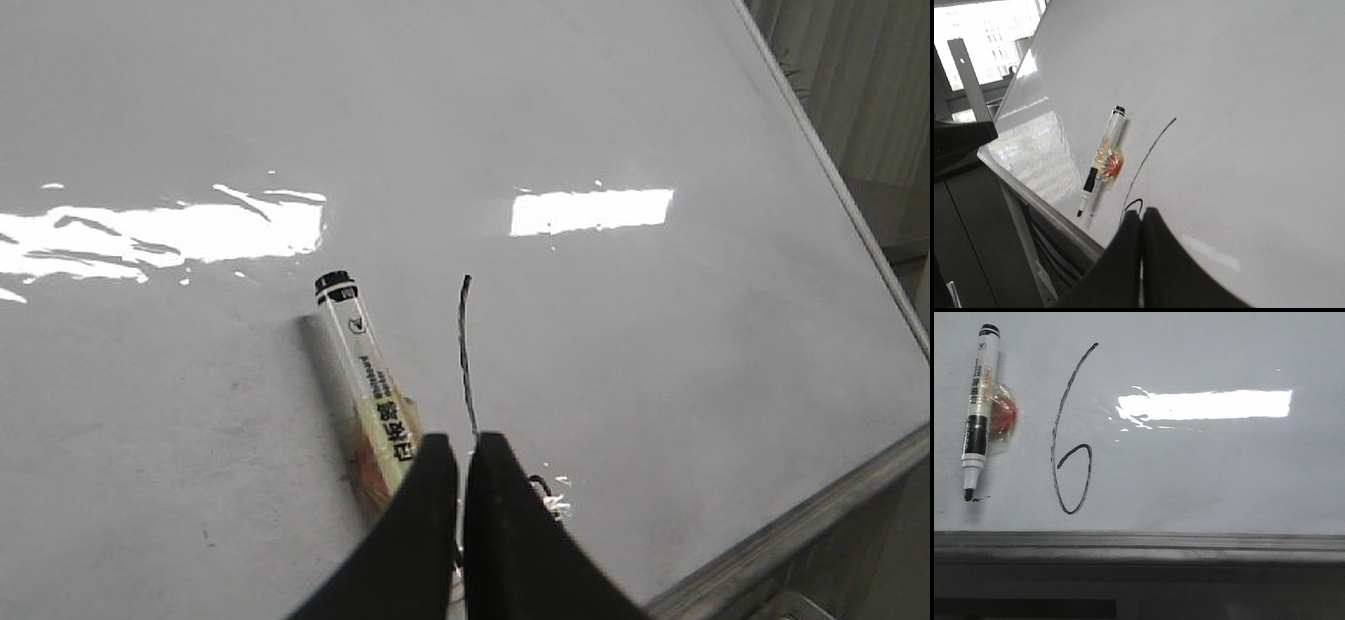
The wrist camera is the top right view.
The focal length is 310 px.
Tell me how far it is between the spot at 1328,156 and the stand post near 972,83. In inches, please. The segment joining the spot at 1328,156 and the stand post near 972,83 has a length of 30.0 in.
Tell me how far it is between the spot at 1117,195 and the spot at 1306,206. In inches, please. The segment joining the spot at 1117,195 and the spot at 1306,206 has a length of 8.3 in.
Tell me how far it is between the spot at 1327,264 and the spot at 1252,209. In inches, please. The segment joining the spot at 1327,264 and the spot at 1252,209 has a length of 2.5 in.
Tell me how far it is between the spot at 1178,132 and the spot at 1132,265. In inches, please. The segment joining the spot at 1178,132 and the spot at 1132,265 has a length of 10.7 in.
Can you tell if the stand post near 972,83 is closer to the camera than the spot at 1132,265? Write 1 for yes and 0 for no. 0
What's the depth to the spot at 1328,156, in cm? The z-distance from the camera to the spot at 1328,156 is 21.9 cm.
